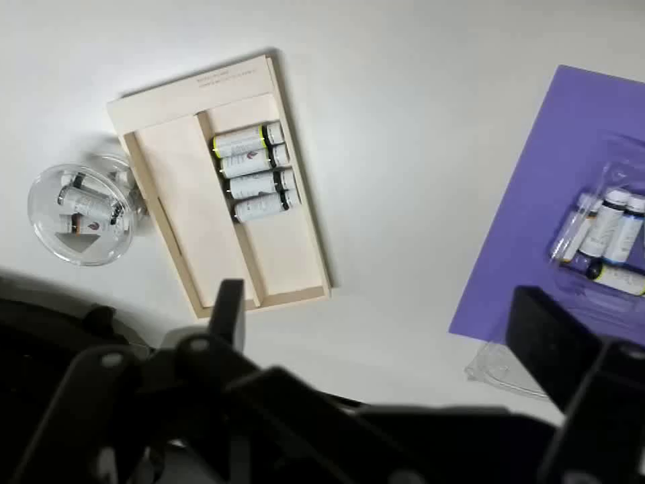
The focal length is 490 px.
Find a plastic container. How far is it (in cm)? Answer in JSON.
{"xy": [86, 193], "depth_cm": 55.1}
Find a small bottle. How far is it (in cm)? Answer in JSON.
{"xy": [611, 276], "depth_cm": 55.5}
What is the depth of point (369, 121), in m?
0.532
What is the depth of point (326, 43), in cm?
50.3
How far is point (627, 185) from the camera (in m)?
0.533
